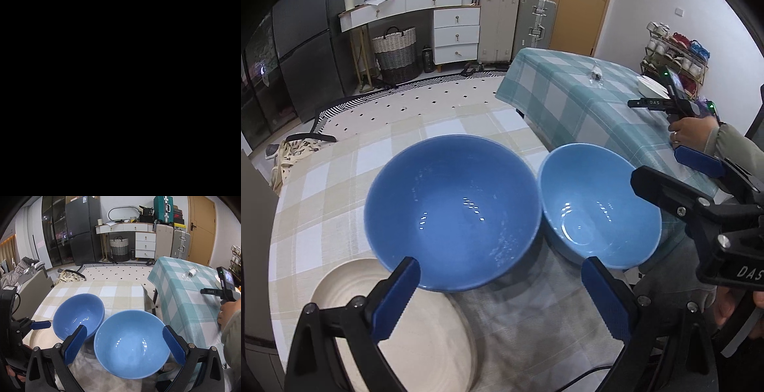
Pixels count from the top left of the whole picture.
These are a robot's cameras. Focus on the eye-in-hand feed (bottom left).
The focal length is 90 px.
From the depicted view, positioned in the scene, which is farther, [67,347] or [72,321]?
[72,321]

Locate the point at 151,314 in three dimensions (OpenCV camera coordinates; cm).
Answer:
(6.6, 3.7, 22.2)

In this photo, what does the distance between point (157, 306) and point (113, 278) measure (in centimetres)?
66.4

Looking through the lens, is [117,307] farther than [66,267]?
No

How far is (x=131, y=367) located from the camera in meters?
0.171

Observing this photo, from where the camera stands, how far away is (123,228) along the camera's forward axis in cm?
114.6

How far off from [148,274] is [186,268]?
82.1cm

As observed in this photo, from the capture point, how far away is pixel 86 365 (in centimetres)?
20.2

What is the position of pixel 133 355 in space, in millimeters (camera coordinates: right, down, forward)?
(22, 144, 209)

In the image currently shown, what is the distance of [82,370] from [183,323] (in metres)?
0.329

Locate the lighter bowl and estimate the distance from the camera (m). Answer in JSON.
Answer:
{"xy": [132, 344], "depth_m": 0.232}

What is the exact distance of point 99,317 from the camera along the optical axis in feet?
0.828

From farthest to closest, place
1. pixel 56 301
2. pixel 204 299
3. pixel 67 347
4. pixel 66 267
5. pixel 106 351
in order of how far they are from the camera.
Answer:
1. pixel 66 267
2. pixel 56 301
3. pixel 204 299
4. pixel 106 351
5. pixel 67 347

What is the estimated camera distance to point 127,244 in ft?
4.787

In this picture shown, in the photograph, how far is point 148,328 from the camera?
0.232m

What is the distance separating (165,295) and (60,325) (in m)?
0.452

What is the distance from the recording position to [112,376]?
0.597 ft

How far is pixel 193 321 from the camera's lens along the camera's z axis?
0.198 metres
